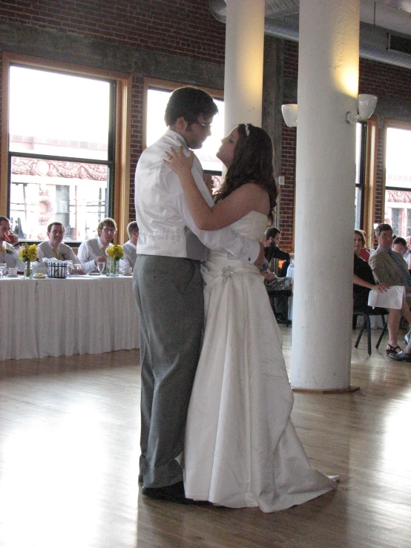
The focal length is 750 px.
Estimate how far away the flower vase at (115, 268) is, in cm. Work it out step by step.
Endpoints: (114, 259), (114, 276)
True span ≈ 17.6 cm
Span in pixels = 276 − 259 = 17 px
Depth = focal length × true span / span in pixels = 750 × 17.6 / 17 = 776.5 cm
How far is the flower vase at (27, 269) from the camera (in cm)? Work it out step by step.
Endpoints: (28, 260), (27, 278)
True span ≈ 15.9 cm
Span in pixels = √((28 − 27)² + (278 − 260)²) = 18 px
Depth = focal length × true span / span in pixels = 750 × 15.9 / 18 = 662.5 cm
